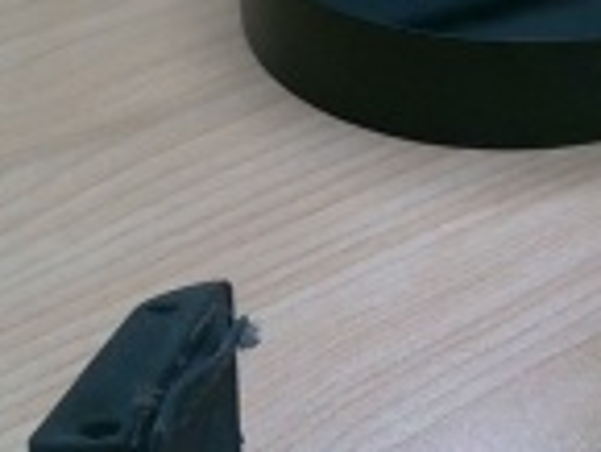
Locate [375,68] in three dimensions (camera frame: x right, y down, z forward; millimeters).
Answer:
(19, -38, 222)

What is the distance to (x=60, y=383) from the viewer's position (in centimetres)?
17.9

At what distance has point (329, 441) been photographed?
0.164 meters

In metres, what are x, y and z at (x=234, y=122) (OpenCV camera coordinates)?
(-0.017, -0.027, 0.241)

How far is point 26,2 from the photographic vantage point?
0.297 metres

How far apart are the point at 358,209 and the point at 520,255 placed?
0.039 m

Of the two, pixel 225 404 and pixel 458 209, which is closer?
pixel 225 404

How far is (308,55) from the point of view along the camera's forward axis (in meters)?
0.234

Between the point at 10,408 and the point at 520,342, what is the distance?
0.100m

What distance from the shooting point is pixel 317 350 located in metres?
0.181

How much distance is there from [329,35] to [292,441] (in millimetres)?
105

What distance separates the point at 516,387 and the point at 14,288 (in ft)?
0.357

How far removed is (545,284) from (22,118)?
0.472 feet

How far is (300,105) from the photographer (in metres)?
0.245

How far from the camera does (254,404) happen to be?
6.76 inches

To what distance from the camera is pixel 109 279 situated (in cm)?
20.0

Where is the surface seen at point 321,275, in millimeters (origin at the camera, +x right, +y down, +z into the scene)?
(5, 11, 197)

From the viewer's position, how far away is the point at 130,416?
0.074 metres

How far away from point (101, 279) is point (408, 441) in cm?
7.8
